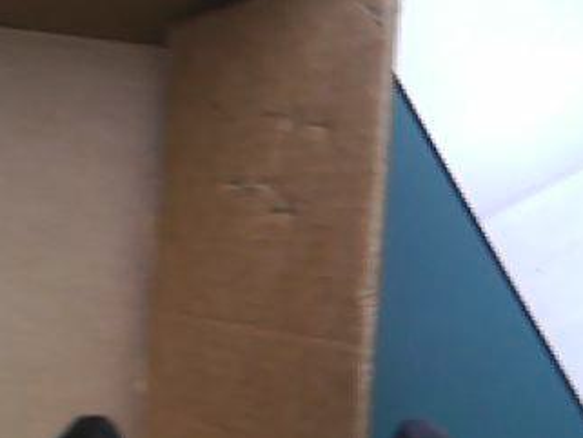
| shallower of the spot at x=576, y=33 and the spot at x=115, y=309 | the spot at x=115, y=309 |
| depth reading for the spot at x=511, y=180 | 42 centimeters |
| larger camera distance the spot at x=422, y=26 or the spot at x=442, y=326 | the spot at x=422, y=26 |
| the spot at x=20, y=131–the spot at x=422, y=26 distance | 21 centimeters |
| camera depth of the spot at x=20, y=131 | 31 centimeters |
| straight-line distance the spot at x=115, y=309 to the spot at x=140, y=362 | 2 centimeters |
